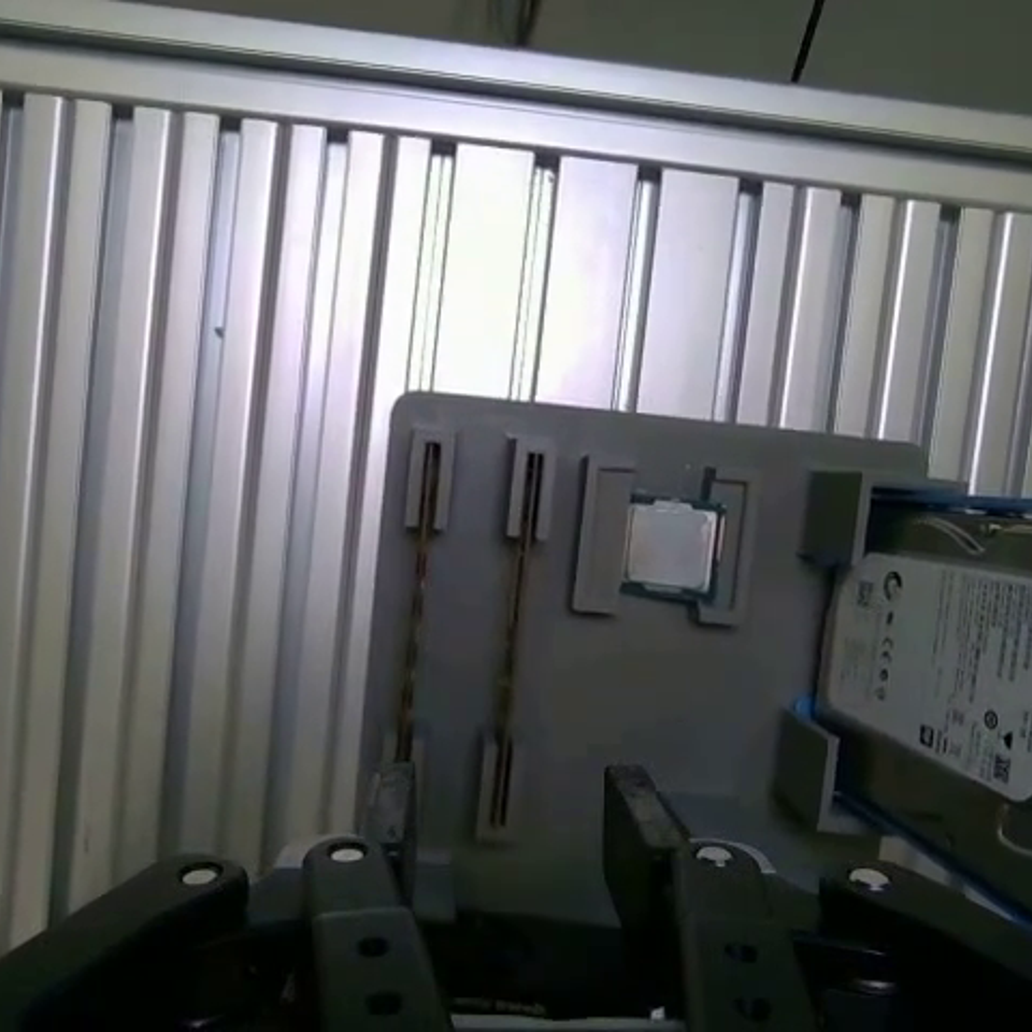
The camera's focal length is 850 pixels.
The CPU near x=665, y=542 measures 3.2 centimetres across.
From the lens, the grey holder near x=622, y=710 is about 32.2 centimetres away.
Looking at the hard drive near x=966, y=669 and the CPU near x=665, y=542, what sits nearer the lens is the hard drive.
